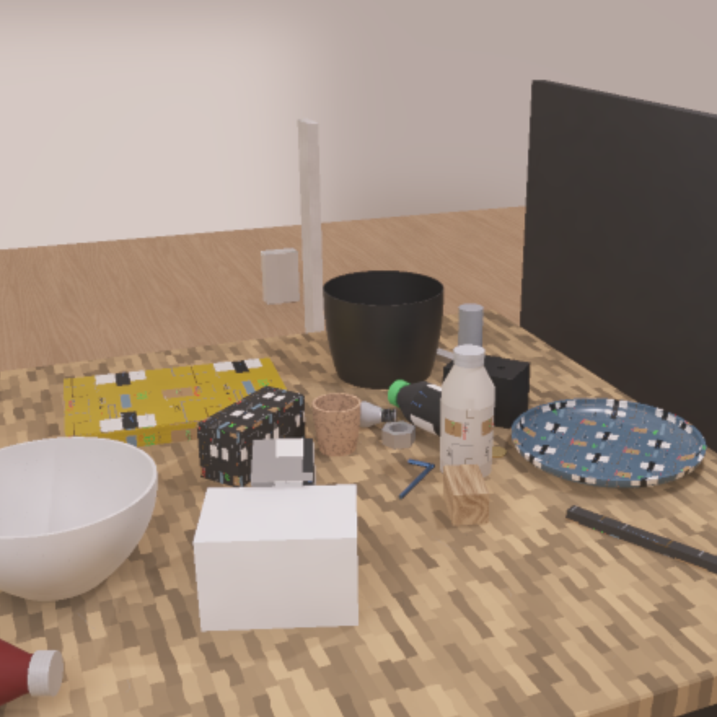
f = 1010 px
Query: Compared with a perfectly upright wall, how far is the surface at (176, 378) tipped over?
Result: about 90 degrees
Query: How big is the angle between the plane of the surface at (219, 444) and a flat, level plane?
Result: about 90 degrees
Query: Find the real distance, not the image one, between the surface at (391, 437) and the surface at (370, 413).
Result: about 0.05 m
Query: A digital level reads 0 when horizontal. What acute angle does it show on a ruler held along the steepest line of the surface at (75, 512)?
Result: about 52 degrees
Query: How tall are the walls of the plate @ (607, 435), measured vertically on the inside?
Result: about 0.02 m
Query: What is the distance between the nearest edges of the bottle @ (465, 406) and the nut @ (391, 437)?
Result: about 0.05 m
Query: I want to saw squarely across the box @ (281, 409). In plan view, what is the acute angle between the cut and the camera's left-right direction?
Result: about 32 degrees
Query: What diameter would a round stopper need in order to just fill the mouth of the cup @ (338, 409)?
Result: about 0.05 m
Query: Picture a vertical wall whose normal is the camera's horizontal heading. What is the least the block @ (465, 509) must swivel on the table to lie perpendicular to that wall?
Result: about 4 degrees
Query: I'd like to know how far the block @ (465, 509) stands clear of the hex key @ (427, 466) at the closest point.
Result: about 0.03 m
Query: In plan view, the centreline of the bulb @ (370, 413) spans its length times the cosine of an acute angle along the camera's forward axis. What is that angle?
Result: about 83 degrees
